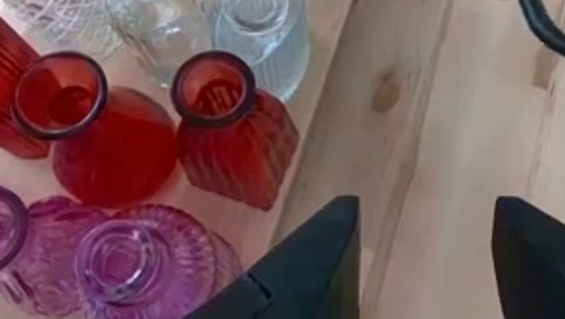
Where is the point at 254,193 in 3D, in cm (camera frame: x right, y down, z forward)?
(-1.4, 1.8, 35.9)

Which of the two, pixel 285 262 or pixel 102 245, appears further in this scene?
pixel 102 245

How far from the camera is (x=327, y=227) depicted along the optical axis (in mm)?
91

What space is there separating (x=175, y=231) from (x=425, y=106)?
22.3cm

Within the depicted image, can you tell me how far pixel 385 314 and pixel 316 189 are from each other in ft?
0.305

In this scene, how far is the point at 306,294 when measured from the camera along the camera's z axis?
71mm

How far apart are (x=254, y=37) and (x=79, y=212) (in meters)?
0.121

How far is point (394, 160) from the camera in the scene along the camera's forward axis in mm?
424

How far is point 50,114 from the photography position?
0.300 metres

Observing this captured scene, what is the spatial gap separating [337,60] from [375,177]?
0.092 metres

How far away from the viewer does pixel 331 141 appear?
17.02 inches

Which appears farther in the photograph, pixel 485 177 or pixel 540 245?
pixel 485 177

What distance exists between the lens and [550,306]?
0.077 meters

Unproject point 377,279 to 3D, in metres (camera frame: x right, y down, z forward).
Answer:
(0.062, 0.077, 0.403)

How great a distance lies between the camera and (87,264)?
0.830 feet

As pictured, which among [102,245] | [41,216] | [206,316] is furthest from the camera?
[41,216]

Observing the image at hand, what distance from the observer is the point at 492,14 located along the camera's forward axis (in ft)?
1.469

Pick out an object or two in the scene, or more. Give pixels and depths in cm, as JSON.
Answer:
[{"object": "shelf", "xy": [331, 0], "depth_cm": 41.3}]
